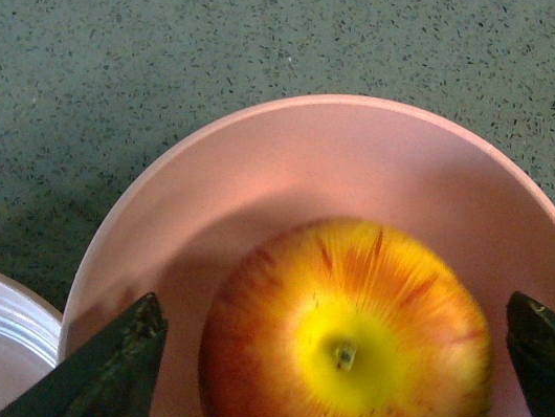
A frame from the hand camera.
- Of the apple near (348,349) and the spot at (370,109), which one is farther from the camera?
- The spot at (370,109)
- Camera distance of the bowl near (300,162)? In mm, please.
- 131 millimeters
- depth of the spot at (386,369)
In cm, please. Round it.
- 8 centimeters
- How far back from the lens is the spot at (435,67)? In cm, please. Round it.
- 18 centimeters
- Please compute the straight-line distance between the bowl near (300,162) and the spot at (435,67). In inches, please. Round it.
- 4 inches
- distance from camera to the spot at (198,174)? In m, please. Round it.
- 0.12 meters
